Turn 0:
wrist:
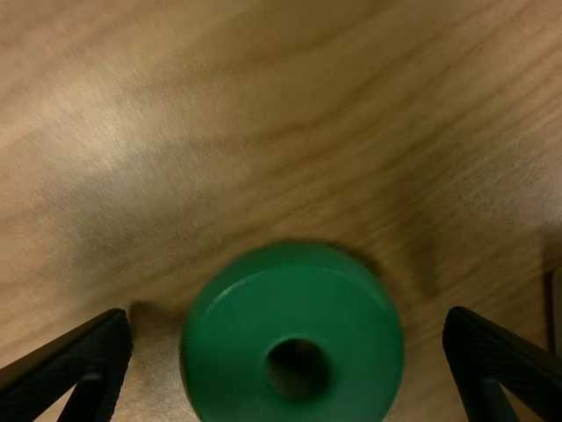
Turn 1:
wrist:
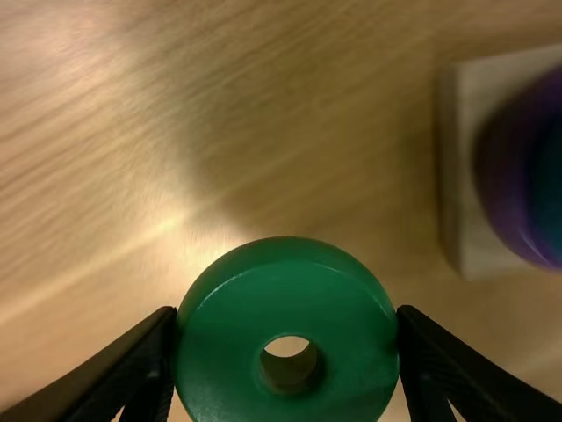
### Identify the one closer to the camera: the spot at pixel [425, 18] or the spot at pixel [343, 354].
spot at pixel [343, 354]

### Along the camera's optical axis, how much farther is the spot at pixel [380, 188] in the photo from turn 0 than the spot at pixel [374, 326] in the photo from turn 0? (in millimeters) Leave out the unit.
21

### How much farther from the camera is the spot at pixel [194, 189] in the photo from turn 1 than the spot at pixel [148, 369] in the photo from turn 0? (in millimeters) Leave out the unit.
38

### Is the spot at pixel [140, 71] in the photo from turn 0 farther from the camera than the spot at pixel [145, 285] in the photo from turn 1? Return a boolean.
False

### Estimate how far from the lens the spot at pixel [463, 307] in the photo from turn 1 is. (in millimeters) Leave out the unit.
169

